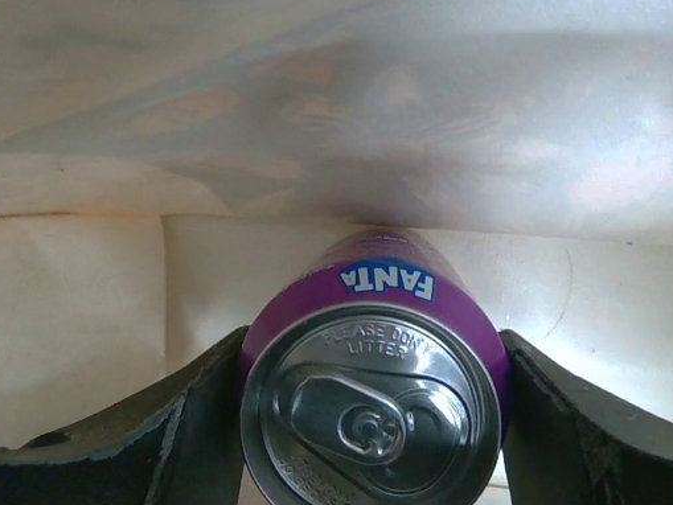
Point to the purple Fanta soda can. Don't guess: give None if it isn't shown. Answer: column 373, row 407
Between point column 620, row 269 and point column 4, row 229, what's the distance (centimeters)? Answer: About 25.9 cm
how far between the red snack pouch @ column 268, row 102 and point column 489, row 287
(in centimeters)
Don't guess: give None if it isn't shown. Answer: None
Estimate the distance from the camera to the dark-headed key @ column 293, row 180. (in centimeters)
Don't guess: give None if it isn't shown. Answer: None
